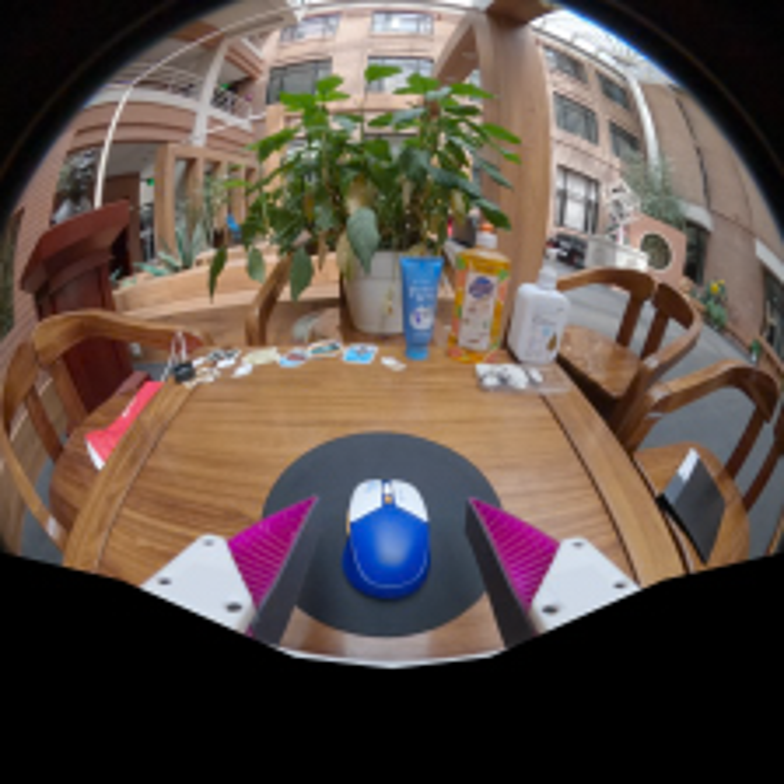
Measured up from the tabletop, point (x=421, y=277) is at 13.2 centimeters.
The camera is 23.0 centimeters above the tabletop.
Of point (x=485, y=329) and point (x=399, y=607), point (x=399, y=607) is lower.
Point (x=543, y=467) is 0.0 centimeters above the tabletop.
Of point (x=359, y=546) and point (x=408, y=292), point (x=408, y=292) is higher.
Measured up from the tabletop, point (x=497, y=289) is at 12.6 centimeters.
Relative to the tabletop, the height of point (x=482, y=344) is 3.6 centimeters.
